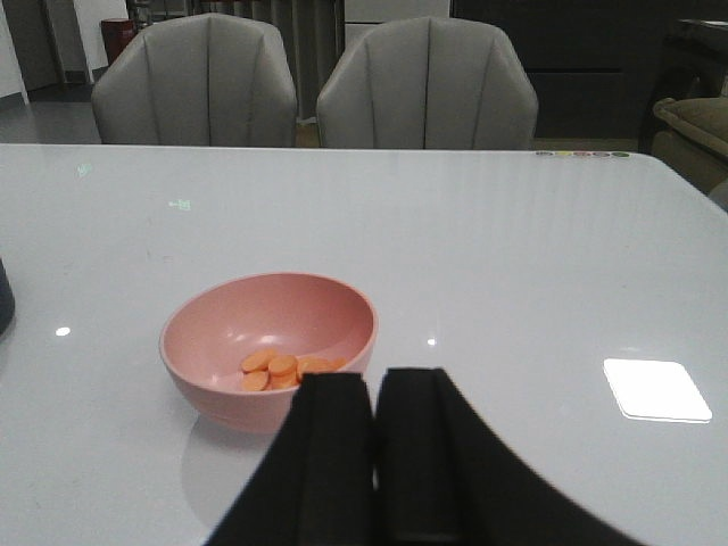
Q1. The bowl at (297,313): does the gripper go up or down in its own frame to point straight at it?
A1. In the tool frame, pointing straight at the bowl at (297,313) requires the gripper to move down.

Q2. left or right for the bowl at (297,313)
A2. The bowl lies to the gripper's left.

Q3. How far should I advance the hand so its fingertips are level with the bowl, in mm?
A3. Moving straight along its axis, the tool tip reaches the level of the bowl after 283 mm.

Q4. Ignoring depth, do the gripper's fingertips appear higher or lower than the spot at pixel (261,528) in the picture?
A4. In the picture, the gripper's fingertips appear higher than the spot at pixel (261,528).

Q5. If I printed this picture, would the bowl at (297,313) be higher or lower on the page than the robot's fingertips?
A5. In the picture, the bowl at (297,313) appears higher than the robot's fingertips.

